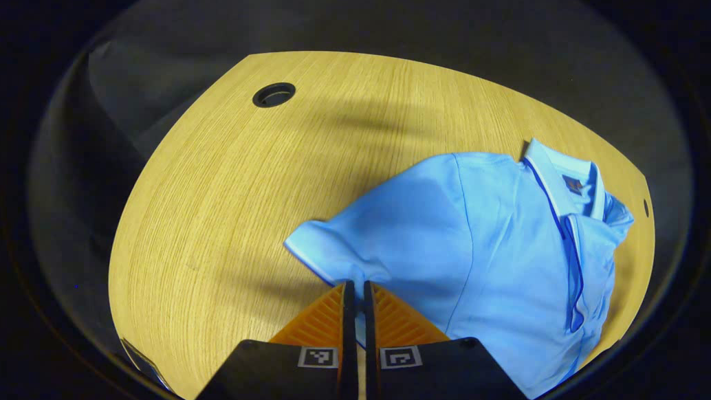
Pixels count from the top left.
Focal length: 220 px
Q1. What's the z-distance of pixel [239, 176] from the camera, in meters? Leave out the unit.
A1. 0.191

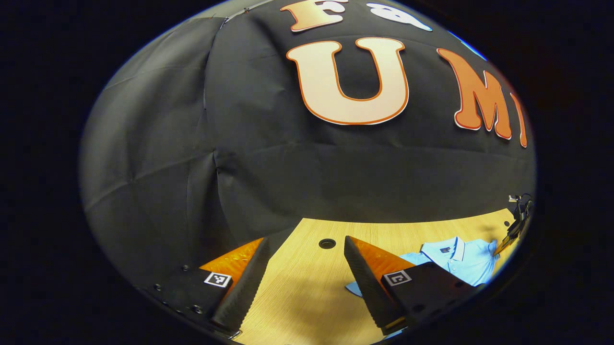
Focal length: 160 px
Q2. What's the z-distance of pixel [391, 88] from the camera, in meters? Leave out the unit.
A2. 0.290

